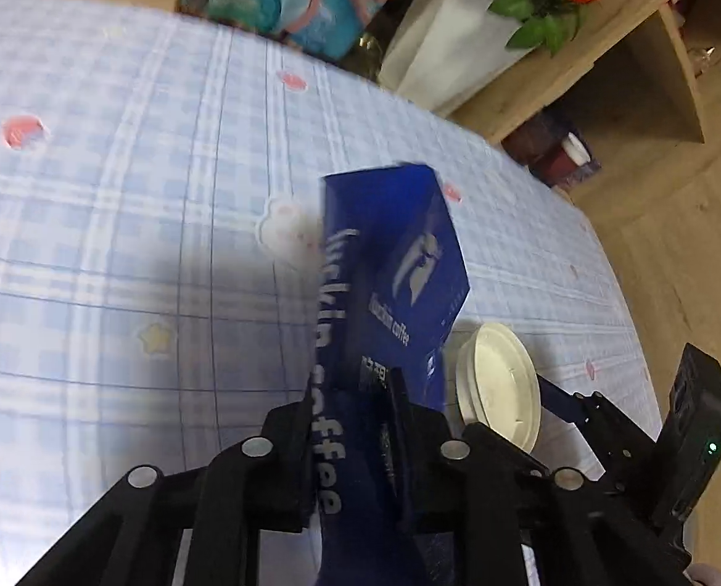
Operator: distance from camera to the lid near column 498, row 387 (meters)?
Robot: About 0.241 meters.
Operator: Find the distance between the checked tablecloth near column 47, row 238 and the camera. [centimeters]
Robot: About 13.0 centimeters.
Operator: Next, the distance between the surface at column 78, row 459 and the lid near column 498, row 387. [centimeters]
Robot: About 24.3 centimeters.
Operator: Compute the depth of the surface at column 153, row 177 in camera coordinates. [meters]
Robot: About 0.178 meters.
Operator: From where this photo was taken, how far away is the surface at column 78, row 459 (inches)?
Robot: About 4.2 inches.
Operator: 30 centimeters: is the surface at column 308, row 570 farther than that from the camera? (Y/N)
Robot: N.
